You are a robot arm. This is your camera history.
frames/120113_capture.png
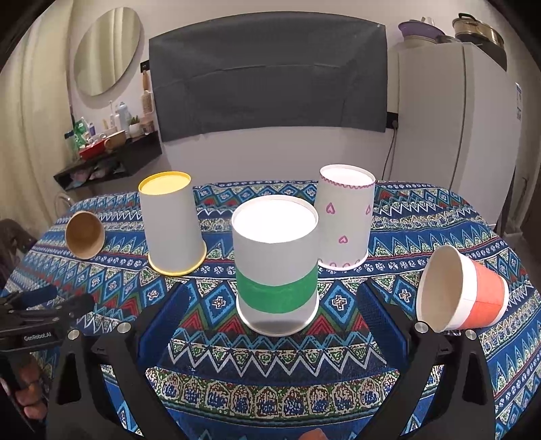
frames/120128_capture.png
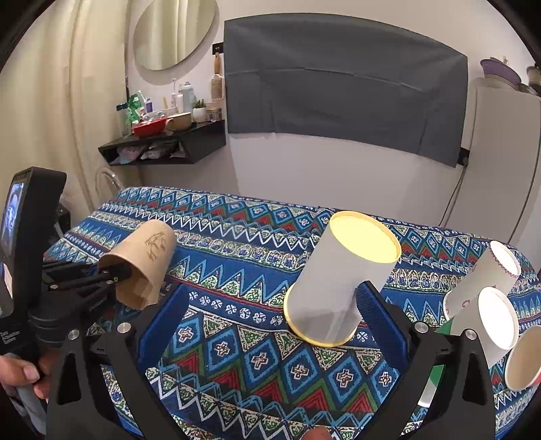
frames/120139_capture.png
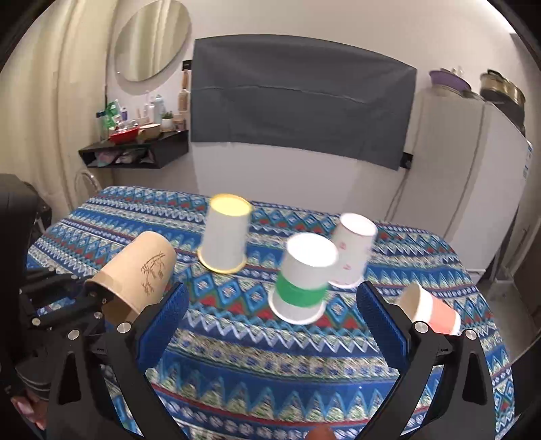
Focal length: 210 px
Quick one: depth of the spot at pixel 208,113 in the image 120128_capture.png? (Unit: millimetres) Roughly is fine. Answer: 860 millimeters
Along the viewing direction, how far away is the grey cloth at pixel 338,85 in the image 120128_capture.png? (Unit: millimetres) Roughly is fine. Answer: 683 millimeters
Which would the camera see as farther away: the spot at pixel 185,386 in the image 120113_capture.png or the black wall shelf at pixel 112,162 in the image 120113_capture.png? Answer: the black wall shelf at pixel 112,162 in the image 120113_capture.png
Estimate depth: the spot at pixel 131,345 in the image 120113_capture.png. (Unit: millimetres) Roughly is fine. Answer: 54 millimeters
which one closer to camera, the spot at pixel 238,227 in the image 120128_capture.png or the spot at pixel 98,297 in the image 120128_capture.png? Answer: the spot at pixel 98,297 in the image 120128_capture.png
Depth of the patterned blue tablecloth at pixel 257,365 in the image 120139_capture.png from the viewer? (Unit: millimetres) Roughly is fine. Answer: 181 millimeters
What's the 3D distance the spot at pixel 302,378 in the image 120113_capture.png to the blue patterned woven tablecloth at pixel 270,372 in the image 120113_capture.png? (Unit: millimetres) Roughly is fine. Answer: 24 millimeters
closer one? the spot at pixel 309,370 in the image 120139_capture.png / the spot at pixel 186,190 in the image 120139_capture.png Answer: the spot at pixel 309,370 in the image 120139_capture.png
